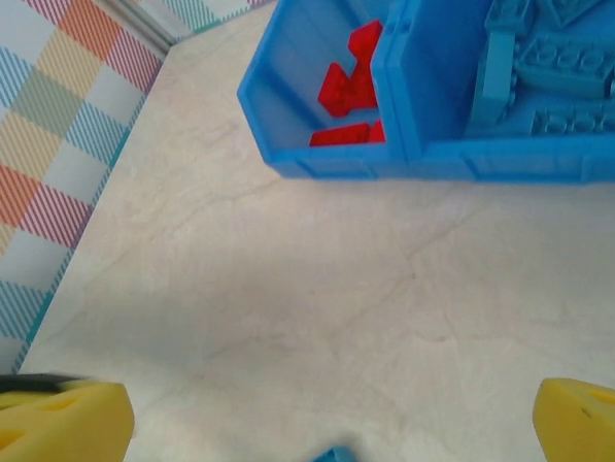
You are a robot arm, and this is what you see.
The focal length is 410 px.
lateral delta fingertips to the short blue brick @ <511, 20>
[millimetres] Answer in JSON. Count right as positive. -> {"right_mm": 148}
What's the move from fingertips to the red lego @ <351, 134>, per gripper axis, in millimetres? Answer in JSON. Positive means right and down and forward. -> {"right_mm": 22, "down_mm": -1, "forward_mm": 318}
Determine the vertical component, in the gripper camera image, of the short blue brick @ <511, 20>'s offset from the gripper's pointing line. [millimetres] Answer in JSON. Positive means down. -> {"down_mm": -95}
How far must the end effector move forward until its tips are level with the short blue brick @ <511, 20>, in millimetres? Answer in JSON. -> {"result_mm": 305}
